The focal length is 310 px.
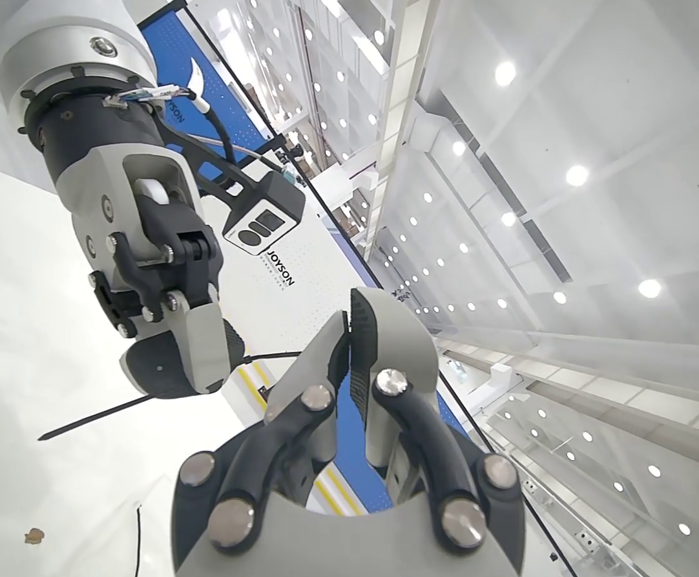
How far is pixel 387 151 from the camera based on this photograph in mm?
5507

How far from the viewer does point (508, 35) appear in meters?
3.32

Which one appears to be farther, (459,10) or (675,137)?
(459,10)

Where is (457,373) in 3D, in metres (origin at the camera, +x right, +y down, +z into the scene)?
(2.415, 1.969, 7.066)

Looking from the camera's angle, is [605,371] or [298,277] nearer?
[298,277]

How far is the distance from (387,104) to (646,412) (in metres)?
5.17

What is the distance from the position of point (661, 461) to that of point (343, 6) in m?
7.46

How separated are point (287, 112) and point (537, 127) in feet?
14.43

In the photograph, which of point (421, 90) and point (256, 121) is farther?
point (421, 90)

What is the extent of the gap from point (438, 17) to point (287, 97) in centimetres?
311.5

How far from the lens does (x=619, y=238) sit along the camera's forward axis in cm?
355.4

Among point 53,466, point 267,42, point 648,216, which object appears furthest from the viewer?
point 267,42

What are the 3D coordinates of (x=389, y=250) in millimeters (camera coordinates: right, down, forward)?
(939, -878, 7751)

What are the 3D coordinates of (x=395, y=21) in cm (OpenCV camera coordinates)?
(52.6, -314.5, 364.0)

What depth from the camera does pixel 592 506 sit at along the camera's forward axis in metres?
4.37

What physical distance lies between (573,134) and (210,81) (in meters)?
3.72

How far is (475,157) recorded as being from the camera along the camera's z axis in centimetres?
478.0

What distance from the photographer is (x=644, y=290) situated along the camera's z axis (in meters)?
3.58

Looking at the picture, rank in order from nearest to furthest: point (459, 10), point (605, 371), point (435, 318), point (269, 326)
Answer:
point (269, 326) < point (459, 10) < point (605, 371) < point (435, 318)

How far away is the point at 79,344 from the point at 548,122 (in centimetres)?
460.0

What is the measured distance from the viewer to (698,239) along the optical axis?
109.01 inches

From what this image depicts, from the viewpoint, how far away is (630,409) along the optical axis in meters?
3.68

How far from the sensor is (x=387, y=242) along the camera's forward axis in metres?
7.73
